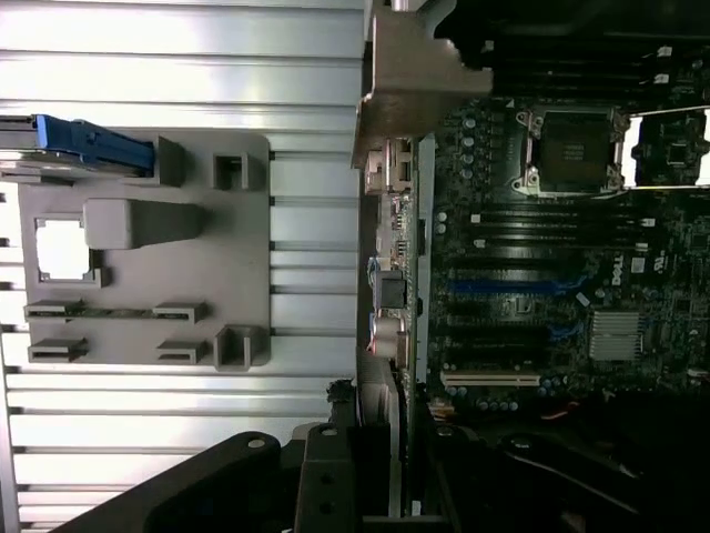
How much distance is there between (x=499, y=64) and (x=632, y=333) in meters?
0.262

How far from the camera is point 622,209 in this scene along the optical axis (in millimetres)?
375

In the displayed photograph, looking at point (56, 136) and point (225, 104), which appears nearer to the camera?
point (56, 136)

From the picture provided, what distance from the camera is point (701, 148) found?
0.333 metres

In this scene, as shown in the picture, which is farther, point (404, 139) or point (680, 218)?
point (680, 218)

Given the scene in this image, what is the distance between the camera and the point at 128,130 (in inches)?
14.74

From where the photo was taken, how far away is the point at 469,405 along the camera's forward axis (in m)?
0.398

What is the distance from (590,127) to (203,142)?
13.01 inches

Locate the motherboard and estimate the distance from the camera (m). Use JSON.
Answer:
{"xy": [533, 289], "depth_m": 0.383}

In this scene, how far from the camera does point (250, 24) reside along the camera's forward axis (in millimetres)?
368

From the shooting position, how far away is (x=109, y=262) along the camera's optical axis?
38.8 centimetres

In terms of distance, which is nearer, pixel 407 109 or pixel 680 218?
pixel 407 109

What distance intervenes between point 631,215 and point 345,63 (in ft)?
0.919

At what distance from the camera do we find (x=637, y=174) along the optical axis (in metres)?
0.359

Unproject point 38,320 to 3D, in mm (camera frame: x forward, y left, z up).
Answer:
(369, 269, -41)

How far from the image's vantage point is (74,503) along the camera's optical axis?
0.428 m

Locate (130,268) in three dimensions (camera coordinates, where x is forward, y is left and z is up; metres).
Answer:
(0.389, 0.200, 0.003)

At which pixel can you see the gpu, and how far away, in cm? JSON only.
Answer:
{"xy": [387, 389], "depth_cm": 12.8}

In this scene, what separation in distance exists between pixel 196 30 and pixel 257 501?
0.391 meters
